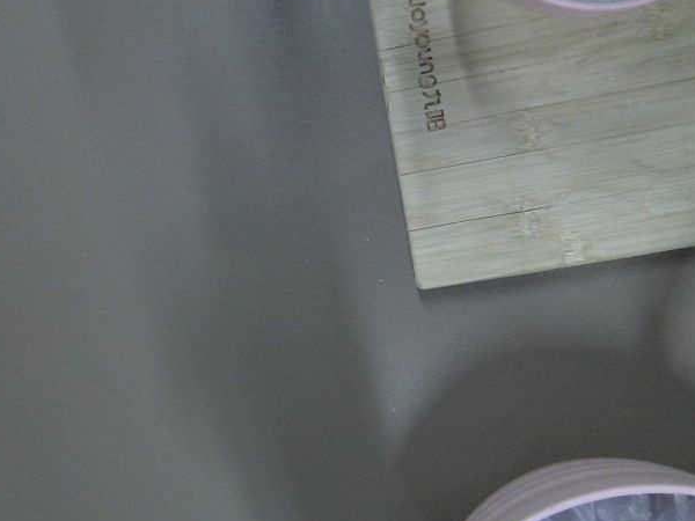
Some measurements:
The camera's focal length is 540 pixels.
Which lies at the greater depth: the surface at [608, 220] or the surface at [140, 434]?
the surface at [140, 434]
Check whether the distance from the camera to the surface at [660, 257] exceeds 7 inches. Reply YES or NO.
YES
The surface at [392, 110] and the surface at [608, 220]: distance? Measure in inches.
5.1 inches
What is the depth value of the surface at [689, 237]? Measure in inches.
11.2 inches
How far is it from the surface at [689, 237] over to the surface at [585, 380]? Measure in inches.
3.8 inches
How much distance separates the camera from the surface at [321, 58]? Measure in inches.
12.1 inches
